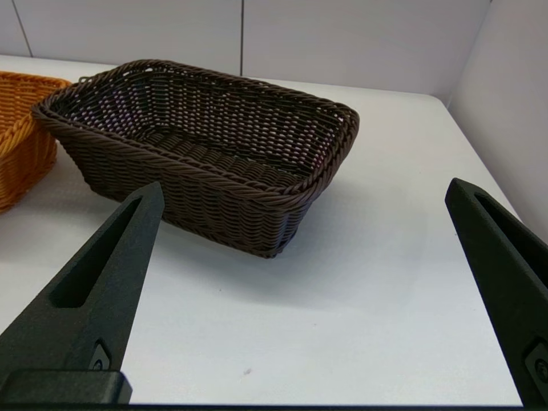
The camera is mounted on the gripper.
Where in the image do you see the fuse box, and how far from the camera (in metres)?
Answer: I'd need a view that shows the fuse box, and this one doesn't.
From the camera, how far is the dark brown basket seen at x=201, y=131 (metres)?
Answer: Approx. 0.482 metres.
